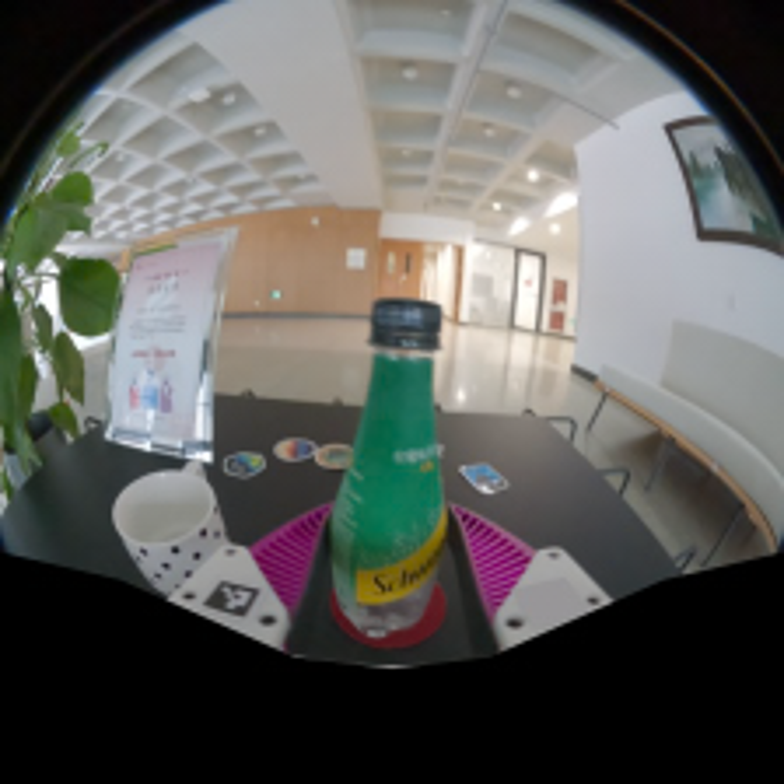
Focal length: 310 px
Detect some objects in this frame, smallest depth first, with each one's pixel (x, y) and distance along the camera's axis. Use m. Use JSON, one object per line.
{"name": "red round coaster", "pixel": [435, 614], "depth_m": 0.181}
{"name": "white polka dot mug", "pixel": [169, 523], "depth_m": 0.196}
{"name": "blue sticker", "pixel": [481, 477], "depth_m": 0.378}
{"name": "round colorful sticker", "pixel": [330, 456], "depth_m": 0.407}
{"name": "round colorful sticker", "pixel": [292, 449], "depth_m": 0.412}

